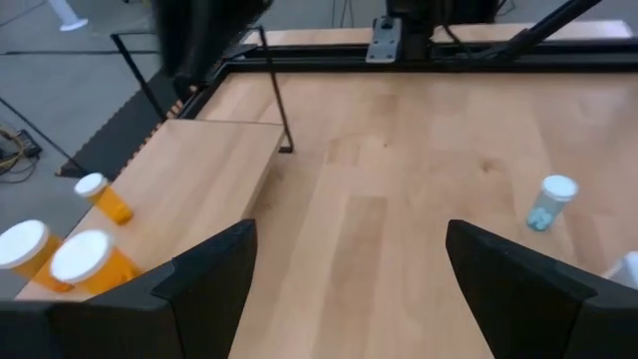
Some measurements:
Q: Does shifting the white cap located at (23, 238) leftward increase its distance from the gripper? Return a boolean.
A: True
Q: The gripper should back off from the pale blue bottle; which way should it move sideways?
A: left
